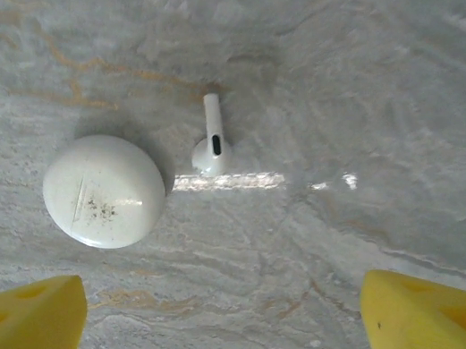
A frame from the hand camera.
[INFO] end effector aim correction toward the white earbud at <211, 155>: left 0.2 inches, up 0.5 inches
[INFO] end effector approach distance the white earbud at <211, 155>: 2.3 inches
